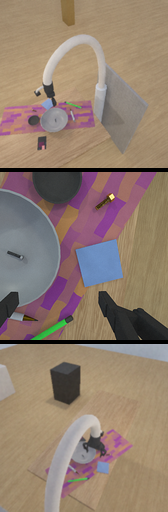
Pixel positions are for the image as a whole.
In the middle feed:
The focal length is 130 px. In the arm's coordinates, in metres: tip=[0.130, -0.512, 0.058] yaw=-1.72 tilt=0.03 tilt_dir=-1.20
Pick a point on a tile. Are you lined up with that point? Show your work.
Tile: at (99, 263)
Going straight down, the gripper lands at: (61, 266)
Offset right in the picture ~ 0.075 m
Offset up in the picture ~ 0.006 m
Picture right, in the arm's axes = (cos(yaw), sin(yaw)) = (cos(-1.72), sin(-1.72)) = (-0.149, -0.989)
Picture up, in the arm's axes = (-sin(yaw), cos(yaw)) = (0.989, -0.149)
Move = offset right * picture right + offset up * picture up = 0.075 * (-0.149, -0.989) + 0.006 * (0.989, -0.149) = (-0.005, -0.075) m
Target = tip + move = (0.130, -0.512) + (-0.005, -0.075) = (0.125, -0.587) m
Length of the move = sqrt((-0.005)**2 + (-0.075)**2) = 0.075 m
Lined up (within 0.02 m)? 0.075 >= 0.02, so no
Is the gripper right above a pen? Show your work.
Pen: at (53, 328)
Going straight down, the gripper lands at: (61, 266)
Offset right in the picture ~ -0.017 m
Offset up in the picture ~ -0.129 m
Picture right, in the arm's axes = (cos(yaw), sin(yaw)) = (cos(-1.72), sin(-1.72)) = (-0.149, -0.989)
Picture up, in the arm's axes = (-sin(yaw), cos(yaw)) = (0.989, -0.149)
Move = offset right * picture right + offset up * picture up = -0.017 * (-0.149, -0.989) + (-0.129) * (0.989, -0.149) = (-0.125, 0.036) m
Target = tip + move = (0.130, -0.512) + (-0.125, 0.036) = (0.005, -0.476) m
Length of the move = sqrt((-0.125)**2 + 0.036**2) = 0.130 m
Lined up (within 0.02 m)? 0.130 >= 0.02, so no
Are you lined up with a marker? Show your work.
Marker: at (13, 316)
Going straight down, the gripper lands at: (61, 266)
Offset right in the picture ~ -0.094 m
Offset up in the picture ~ -0.097 m
Picture right, in the arm's axes = (cos(yaw), sin(yaw)) = (cos(-1.72), sin(-1.72)) = (-0.149, -0.989)
Picture up, in the arm's axes = (-sin(yaw), cos(yaw)) = (0.989, -0.149)
Move = offset right * picture right + offset up * picture up = -0.094 * (-0.149, -0.989) + (-0.097) * (0.989, -0.149) = (-0.082, 0.107) m
Target = tip + move = (0.130, -0.512) + (-0.082, 0.107) = (0.048, -0.405) m
Length of the move = sqrt((-0.082)**2 + 0.107**2) = 0.135 m
Lined up (within 0.02 m)? 0.135 >= 0.02, so no
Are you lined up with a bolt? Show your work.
Bolt: at (15, 255)
Going straight down, the gripper lands at: (61, 266)
Offset right in the picture ~ -0.080 m
Offset up in the picture ~ 0.025 m
Picture right, in the arm's axes = (cos(yaw), sin(yaw)) = (cos(-1.72), sin(-1.72)) = (-0.149, -0.989)
Picture up, in the arm's axes = (-sin(yaw), cos(yaw)) = (0.989, -0.149)
Move = offset right * picture right + offset up * picture up = -0.080 * (-0.149, -0.989) + 0.025 * (0.989, -0.149) = (0.037, 0.075) m
Target = tip + move = (0.130, -0.512) + (0.037, 0.075) = (0.167, -0.437) m
Length of the move = sqrt(0.037**2 + 0.075**2) = 0.084 m
Lined up (within 0.02 m)? 0.084 >= 0.02, so no
